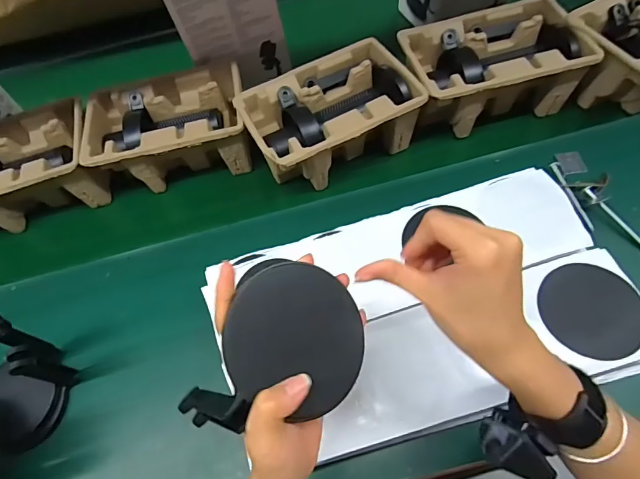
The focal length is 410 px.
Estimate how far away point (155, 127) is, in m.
0.57
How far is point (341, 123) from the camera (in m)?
0.53
